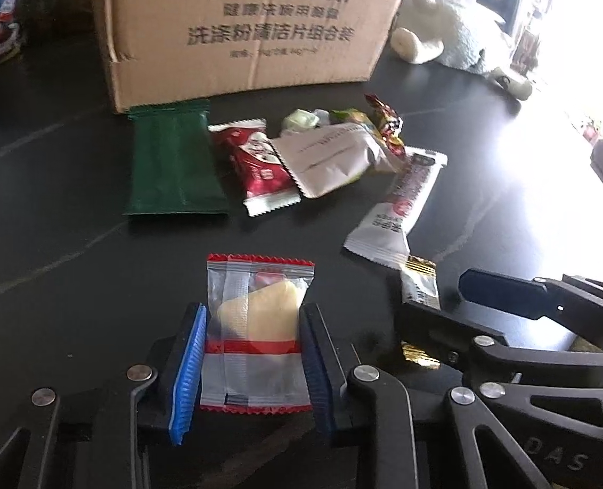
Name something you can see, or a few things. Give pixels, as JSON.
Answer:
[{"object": "clear cracker packet", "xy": [256, 326]}]

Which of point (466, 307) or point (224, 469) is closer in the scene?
point (224, 469)

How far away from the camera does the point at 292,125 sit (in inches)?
8.09

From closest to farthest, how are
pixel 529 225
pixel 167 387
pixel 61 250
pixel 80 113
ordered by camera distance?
pixel 167 387 → pixel 61 250 → pixel 80 113 → pixel 529 225

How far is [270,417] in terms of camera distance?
11.8 centimetres

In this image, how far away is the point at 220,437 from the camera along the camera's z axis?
10.8 centimetres

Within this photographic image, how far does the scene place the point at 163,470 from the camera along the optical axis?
95mm

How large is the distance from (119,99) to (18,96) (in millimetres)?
120

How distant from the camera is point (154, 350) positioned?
0.088 meters

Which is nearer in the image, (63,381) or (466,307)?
(63,381)

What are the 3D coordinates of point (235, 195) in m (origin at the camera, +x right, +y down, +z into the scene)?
(-0.035, -0.026, 0.171)

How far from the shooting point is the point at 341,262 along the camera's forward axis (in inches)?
6.52

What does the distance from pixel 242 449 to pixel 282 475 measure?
2.0cm

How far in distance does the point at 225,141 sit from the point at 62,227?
0.336 ft

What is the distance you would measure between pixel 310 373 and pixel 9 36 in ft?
1.354

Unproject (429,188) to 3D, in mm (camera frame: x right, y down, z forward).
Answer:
(83, -35, 197)

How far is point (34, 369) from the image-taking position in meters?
0.096

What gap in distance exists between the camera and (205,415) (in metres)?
0.112
